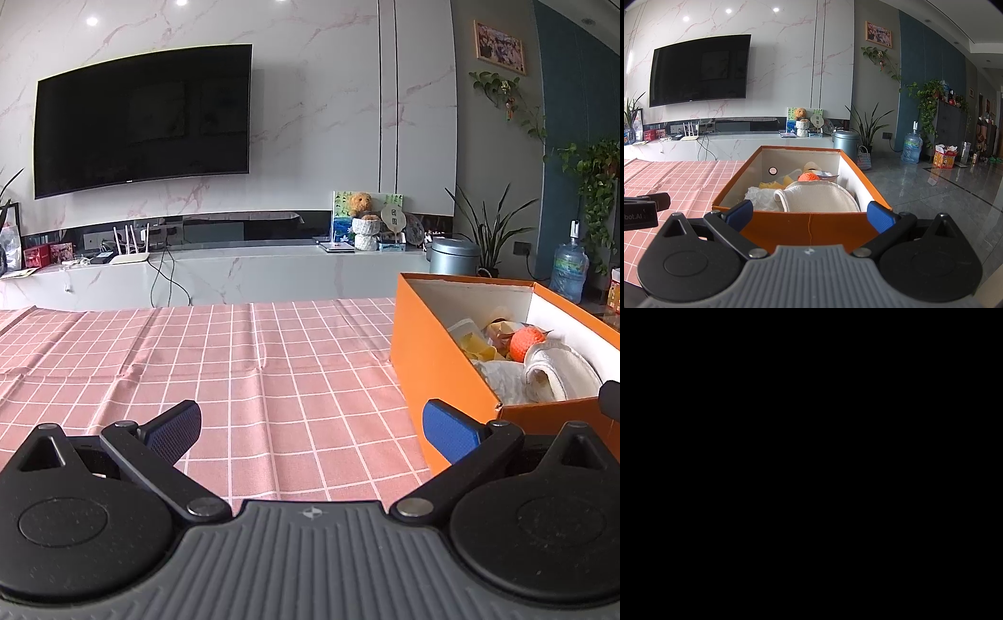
Okay, how far behind the white folded cloth at (820,196) does the metal bin at (846,142) sit? [feet] No need to be exact. Just the number.
4
Say the depth of the glossy floor at (931,189). [feet] No need to be exact. Just the number.
5
Compute the depth of the orange knitted ball at (808,176) in camera coordinates. [feet] No need to be exact. Just the number.
1
Would you say the orange cardboard box at (813,227) lies more than 1 ft from where the camera is?
No
